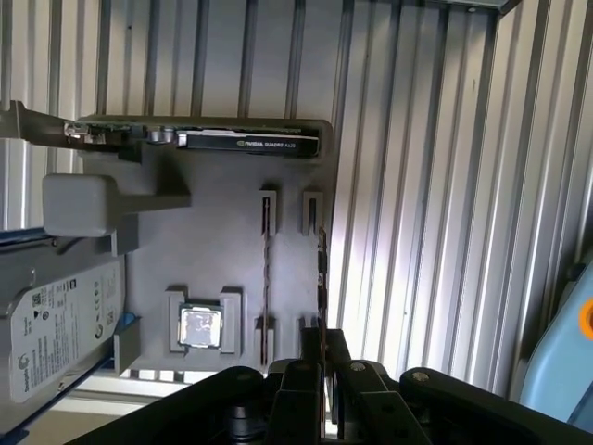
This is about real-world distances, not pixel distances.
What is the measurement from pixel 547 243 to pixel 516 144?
0.091 m

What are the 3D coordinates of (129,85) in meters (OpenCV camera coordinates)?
(-0.138, -0.115, 0.298)

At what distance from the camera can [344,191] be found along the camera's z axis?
308 mm

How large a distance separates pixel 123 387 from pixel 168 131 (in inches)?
9.41

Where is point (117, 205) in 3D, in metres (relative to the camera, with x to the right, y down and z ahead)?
(-0.088, -0.010, 0.179)

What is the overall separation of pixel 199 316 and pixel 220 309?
1.8 centimetres

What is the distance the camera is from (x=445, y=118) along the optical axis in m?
0.302

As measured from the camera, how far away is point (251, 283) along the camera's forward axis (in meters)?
0.310

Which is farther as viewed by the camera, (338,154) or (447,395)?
(338,154)

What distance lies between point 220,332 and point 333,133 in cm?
18.9

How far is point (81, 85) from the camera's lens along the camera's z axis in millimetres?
298

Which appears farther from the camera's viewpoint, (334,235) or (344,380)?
(334,235)

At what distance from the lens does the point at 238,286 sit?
31.1 cm

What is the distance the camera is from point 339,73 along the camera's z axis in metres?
0.297

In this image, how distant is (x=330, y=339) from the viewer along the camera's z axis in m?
0.152

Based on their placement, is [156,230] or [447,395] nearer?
[447,395]

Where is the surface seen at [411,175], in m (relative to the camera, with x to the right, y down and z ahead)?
(0.096, -0.043, 0.307)

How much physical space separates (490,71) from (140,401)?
1.369 feet

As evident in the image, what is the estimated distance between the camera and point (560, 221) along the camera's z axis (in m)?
0.315

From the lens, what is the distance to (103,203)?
0.169 metres

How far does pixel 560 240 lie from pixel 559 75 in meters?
0.139
